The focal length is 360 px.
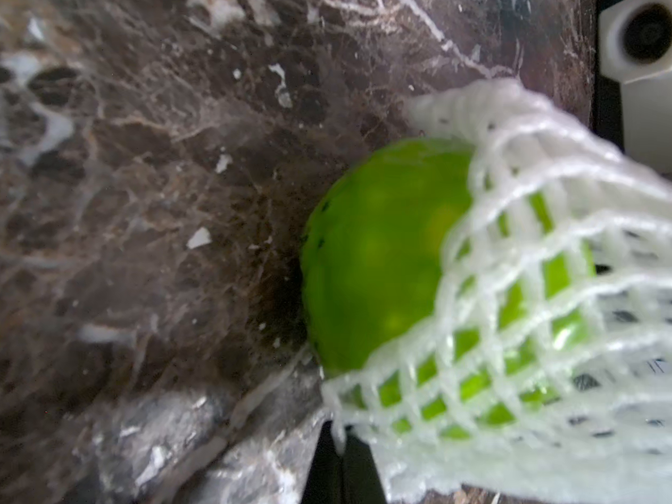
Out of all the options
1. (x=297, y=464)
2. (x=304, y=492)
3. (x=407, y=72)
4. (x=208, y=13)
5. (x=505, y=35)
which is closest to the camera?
(x=304, y=492)

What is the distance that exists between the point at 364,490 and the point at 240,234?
6.5cm

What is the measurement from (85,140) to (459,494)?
0.692ft

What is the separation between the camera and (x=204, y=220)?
0.094 m

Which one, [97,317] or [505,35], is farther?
[505,35]

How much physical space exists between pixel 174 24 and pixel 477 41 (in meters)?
0.172

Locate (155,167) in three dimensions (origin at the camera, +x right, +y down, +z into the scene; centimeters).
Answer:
(-4.3, -1.9, 8.6)

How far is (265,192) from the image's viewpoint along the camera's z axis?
106 millimetres

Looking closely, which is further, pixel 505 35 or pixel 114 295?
pixel 505 35

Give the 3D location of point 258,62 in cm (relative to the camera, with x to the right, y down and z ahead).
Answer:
(-2.3, -5.2, 10.4)

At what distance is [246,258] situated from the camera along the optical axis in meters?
0.102

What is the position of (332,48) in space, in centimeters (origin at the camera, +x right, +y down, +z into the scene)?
(-0.1, -6.7, 12.3)

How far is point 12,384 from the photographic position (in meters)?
0.070

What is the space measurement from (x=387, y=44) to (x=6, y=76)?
0.403 feet

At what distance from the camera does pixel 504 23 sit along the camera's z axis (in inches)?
8.71

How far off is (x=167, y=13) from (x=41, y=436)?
0.092 m

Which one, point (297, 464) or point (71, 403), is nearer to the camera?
point (71, 403)

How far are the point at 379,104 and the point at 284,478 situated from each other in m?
0.127

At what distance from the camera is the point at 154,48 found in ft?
0.278

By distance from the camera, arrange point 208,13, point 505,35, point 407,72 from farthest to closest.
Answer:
point 505,35 > point 407,72 > point 208,13

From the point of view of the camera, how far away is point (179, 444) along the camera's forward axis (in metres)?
0.091

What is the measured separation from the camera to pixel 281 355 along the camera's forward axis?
111mm

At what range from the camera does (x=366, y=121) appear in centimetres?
13.5
